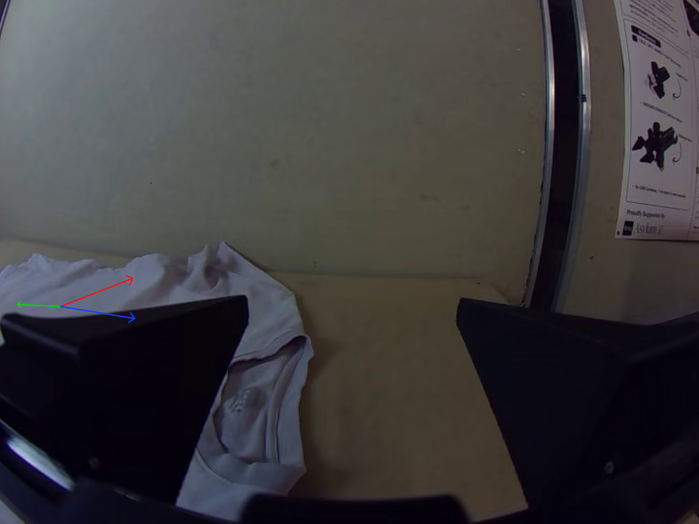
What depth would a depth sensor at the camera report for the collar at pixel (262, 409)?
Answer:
~10.2 inches
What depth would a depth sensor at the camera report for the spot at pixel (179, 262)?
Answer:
~22.4 inches
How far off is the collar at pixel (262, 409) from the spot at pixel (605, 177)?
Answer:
~28.0 inches
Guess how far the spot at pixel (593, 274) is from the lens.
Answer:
~23.1 inches
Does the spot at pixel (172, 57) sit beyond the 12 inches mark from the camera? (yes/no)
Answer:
yes
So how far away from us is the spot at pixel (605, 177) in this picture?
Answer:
~20.5 inches
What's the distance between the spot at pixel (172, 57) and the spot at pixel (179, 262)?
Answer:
~15.4 inches
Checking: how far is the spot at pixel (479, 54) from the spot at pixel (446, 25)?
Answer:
~3.1 inches
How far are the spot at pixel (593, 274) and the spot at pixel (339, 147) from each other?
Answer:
~23.4 inches
